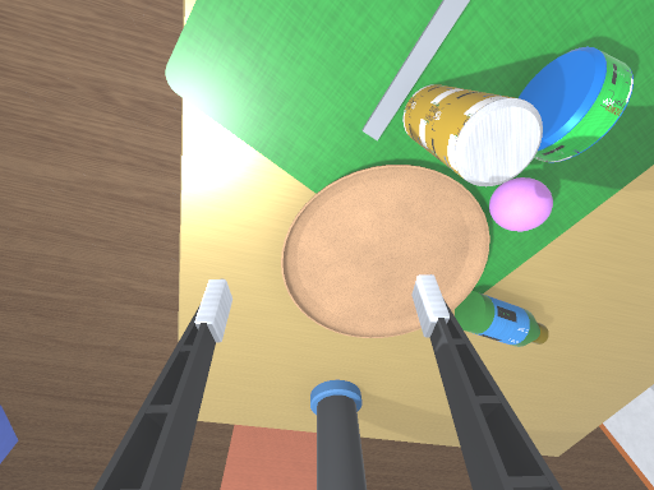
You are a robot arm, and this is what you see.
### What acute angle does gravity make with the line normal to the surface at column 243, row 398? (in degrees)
0 deg

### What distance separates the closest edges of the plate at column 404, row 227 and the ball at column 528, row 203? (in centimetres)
0.6 cm

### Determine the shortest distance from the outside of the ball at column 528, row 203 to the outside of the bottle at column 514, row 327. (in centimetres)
10.0 cm

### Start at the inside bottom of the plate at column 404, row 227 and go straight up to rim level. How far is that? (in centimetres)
1.3 cm

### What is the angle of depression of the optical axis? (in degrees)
59 deg

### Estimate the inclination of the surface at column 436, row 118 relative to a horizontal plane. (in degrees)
90 deg

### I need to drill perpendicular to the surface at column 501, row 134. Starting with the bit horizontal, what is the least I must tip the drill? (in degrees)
90 deg

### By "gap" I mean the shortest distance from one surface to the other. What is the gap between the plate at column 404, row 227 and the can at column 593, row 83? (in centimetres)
5.5 cm

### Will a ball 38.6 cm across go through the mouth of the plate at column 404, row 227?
no

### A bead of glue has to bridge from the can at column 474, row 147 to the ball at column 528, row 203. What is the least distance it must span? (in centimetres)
7.9 cm

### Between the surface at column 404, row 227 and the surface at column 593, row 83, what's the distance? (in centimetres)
19.7 cm

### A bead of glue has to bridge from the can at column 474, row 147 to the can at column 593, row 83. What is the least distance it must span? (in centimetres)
4.6 cm

